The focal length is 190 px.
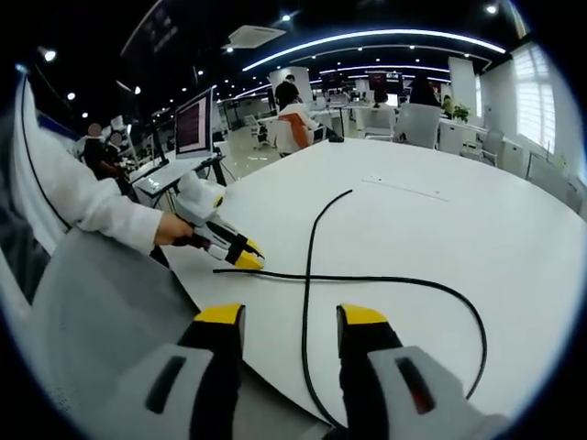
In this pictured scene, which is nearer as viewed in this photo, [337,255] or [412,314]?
[412,314]

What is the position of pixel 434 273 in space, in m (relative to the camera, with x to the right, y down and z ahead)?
(0.242, 0.092, 0.258)

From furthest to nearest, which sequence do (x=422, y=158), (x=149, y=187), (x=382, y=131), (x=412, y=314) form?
1. (x=382, y=131)
2. (x=422, y=158)
3. (x=149, y=187)
4. (x=412, y=314)

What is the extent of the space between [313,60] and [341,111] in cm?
312.0

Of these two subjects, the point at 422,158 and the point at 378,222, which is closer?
the point at 378,222

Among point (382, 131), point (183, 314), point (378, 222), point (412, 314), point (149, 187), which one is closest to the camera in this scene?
point (412, 314)

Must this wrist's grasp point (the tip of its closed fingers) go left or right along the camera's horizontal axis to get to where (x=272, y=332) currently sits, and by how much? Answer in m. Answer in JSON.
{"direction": "left", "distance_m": 0.033}

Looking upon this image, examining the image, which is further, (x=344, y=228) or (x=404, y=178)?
(x=404, y=178)

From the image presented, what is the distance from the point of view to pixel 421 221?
0.374 meters

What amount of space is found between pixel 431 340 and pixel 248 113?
20.624ft

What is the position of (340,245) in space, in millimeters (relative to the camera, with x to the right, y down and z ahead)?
(92, 48, 367)

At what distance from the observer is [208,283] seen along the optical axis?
1.088 ft

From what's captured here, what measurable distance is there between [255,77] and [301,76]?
145.0 centimetres

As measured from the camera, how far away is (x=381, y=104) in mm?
2031

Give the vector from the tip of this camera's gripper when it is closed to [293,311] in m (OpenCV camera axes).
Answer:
(-0.005, 0.073, 0.140)

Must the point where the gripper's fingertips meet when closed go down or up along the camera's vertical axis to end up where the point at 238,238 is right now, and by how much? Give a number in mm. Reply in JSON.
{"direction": "up", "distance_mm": 29}

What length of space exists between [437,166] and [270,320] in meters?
0.821

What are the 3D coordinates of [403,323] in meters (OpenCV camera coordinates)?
(0.152, 0.143, 0.208)

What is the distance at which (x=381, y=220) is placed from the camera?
1.334ft

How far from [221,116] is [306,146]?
380.3 cm

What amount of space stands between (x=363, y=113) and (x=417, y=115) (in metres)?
1.248

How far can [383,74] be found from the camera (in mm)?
2116

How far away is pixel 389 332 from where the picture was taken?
0.073m

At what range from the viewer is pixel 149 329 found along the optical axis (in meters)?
0.175

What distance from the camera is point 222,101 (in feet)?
15.163

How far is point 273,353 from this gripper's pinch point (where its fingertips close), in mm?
146

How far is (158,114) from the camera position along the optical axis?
3552 millimetres
